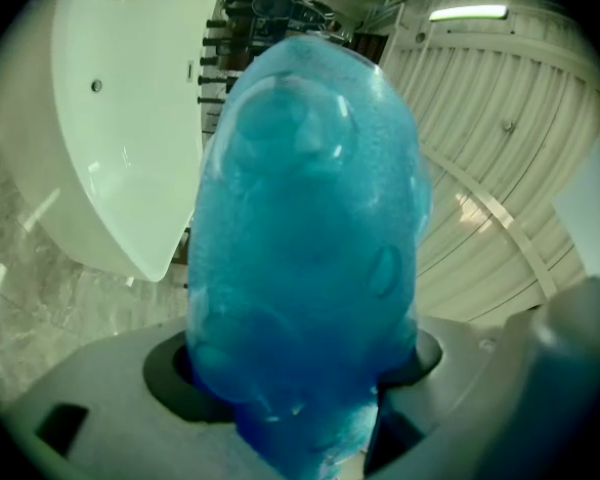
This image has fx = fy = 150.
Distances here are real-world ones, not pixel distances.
A straight line from point <154, 220> to point <194, 195> would be forty centimetres long.
Between point <154, 220> and point <181, 180>, the one that lies farther from the camera is point <181, 180>.
The actual distance between point <157, 258> and point <181, 180> is close to forty-eight centimetres.
The depth of point <157, 258> is sixty-four centimetres.
The camera sees point <186, 212> at a depth of eighty-seven centimetres.
The distance between the lens and point <194, 195> is ninety-three centimetres.
The range from the camera to point <157, 155> is fifty-two centimetres.
The range from the camera to point <170, 246> is seventy-four centimetres.
